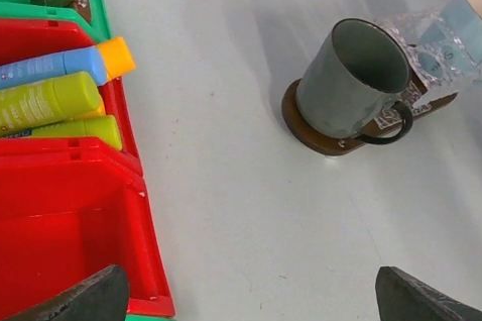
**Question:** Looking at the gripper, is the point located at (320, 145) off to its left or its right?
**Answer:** My answer: right.

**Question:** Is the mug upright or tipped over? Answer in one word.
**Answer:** Upright

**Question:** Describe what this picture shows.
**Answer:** A grey mug on a brown base sits on a pale surface, with red bins on the left, one of them holding blue and green bottles, and gripper fingers at the bottom edge.

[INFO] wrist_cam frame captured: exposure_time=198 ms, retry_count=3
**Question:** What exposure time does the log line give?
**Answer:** The log line gives an exposure time of 198 ms.

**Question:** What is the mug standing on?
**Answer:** A brown base

